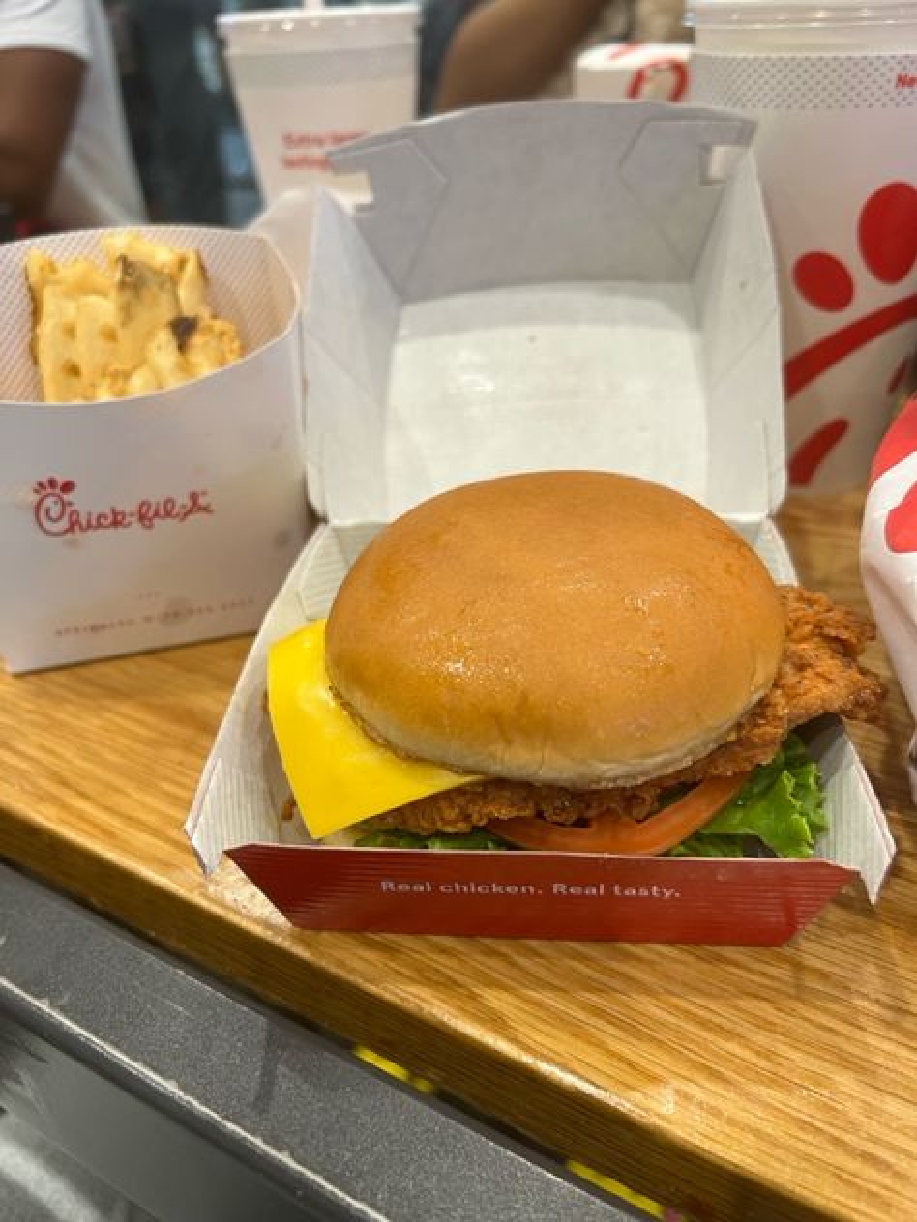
| length (the crispy chicken fillet near (743, 749)) (mm) | 119 |
| longest extent of the top bun near (556, 631) (mm) | 96 |
